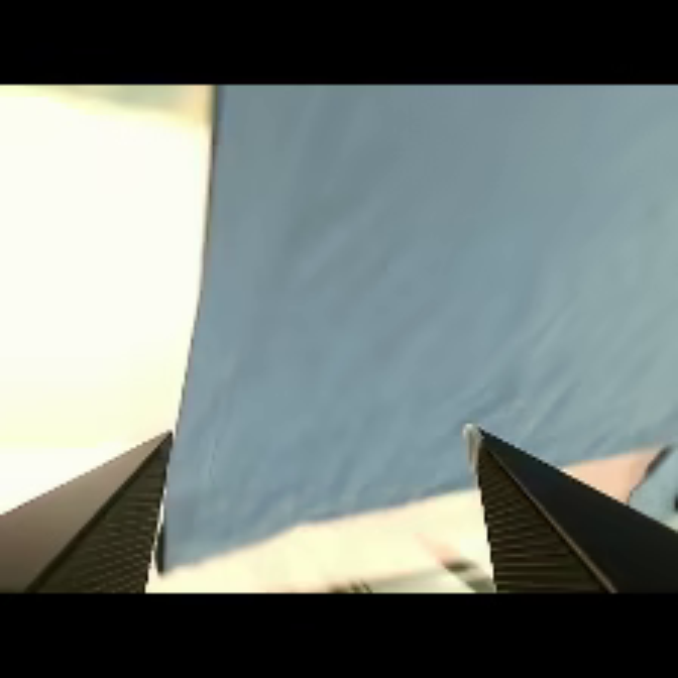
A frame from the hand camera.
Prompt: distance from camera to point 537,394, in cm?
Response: 40.3 centimetres

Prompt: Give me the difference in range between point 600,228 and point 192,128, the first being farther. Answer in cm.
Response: 11.6 centimetres

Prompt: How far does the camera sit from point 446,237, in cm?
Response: 31.2 centimetres

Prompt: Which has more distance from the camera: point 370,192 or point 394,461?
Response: Point 394,461

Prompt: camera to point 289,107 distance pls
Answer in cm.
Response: 24.6 centimetres

